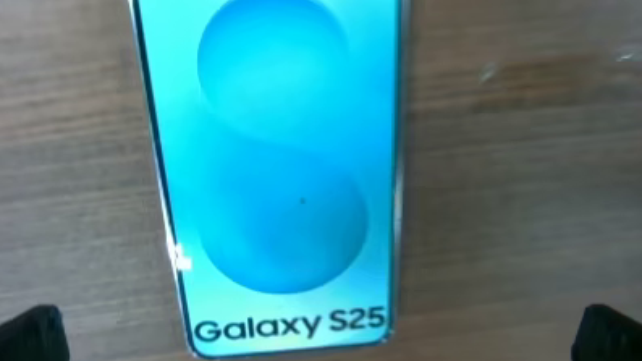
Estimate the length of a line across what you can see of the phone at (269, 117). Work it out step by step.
True span ~ 6.9 cm
Edges: (151, 120), (400, 114)
Span in pixels = sqrt((400 - 151)**2 + (120 - 114)**2) = 249 px
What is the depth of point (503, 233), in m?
0.179
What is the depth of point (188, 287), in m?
0.164
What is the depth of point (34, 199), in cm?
15.4
